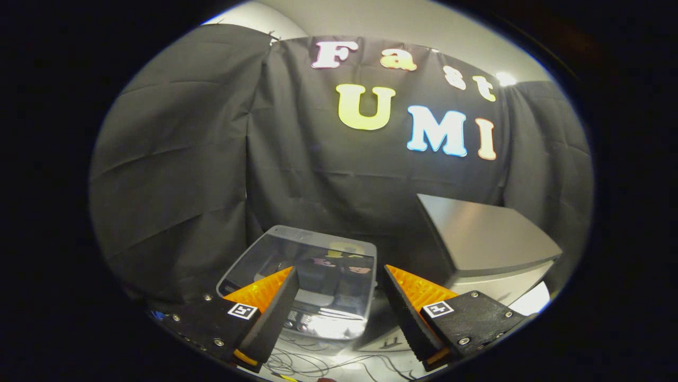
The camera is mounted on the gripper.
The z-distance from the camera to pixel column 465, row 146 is 664 millimeters.
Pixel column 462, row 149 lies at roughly 671 millimeters from the camera.
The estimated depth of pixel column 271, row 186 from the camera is 698 millimeters.
